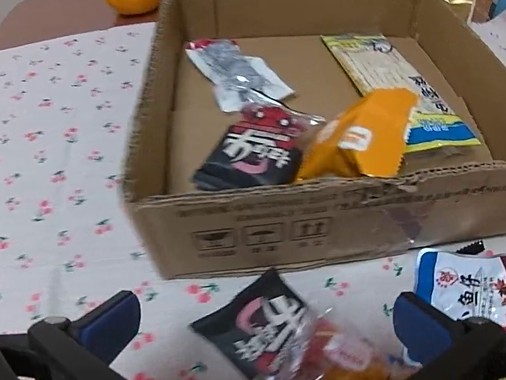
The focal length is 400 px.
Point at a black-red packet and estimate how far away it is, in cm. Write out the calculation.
Pixel: (255, 154)
Endpoints: (223, 135), (296, 174)
Size in pixels = √((296 - 223)² + (174 - 135)²) = 83 px
Real size ≈ 5.4 cm
Distance from the camera = focal length × real size / size in pixels = 400 × 5.4 / 83 = 26.0 cm
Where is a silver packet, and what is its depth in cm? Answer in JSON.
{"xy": [234, 73], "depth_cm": 30.6}
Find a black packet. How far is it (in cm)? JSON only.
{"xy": [266, 329], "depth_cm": 20.1}
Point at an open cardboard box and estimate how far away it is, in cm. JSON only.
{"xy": [347, 216], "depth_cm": 19.8}
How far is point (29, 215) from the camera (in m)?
0.258
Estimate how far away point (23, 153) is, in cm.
29.5
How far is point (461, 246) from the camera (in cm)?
24.8
